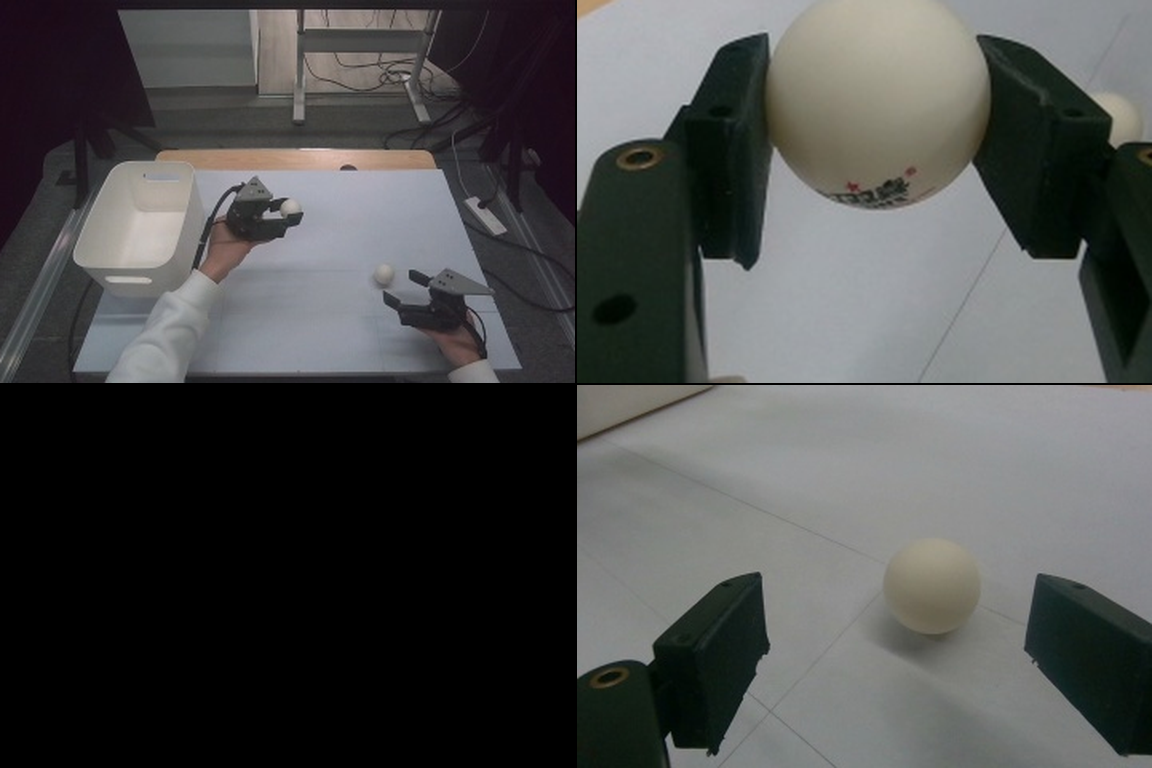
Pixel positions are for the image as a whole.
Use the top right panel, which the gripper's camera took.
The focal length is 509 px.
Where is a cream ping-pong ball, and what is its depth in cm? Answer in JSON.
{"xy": [876, 89], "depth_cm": 9.0}
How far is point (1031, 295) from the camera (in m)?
0.245
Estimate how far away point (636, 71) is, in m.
0.312
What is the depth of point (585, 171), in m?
0.262
